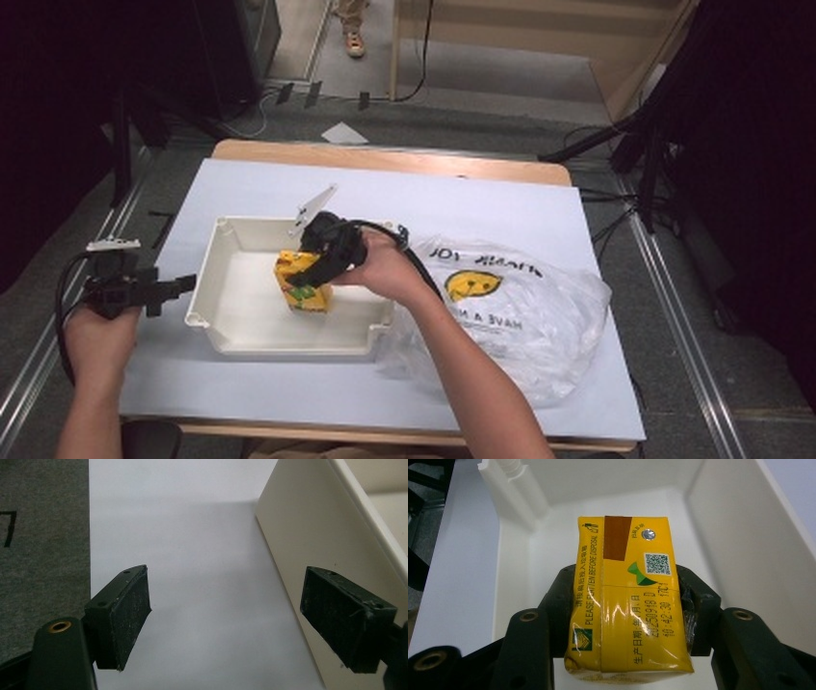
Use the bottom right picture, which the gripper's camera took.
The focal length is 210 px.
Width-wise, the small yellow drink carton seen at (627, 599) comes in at 4.0 cm.
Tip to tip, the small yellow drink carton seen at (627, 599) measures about 6.4 cm.
